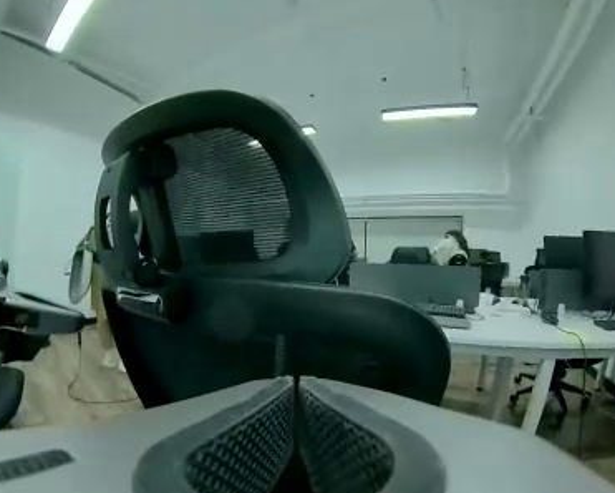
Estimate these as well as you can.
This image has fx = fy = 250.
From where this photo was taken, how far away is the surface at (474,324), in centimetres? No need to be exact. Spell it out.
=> One hundred centimetres.
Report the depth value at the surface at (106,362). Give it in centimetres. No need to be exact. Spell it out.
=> One hundred seventy-one centimetres.
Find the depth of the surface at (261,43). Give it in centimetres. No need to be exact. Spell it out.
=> Two hundred fifty-two centimetres.
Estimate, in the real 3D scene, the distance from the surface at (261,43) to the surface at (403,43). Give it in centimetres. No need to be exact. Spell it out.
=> One hundred sixty-nine centimetres.
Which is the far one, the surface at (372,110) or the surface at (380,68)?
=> The surface at (372,110).
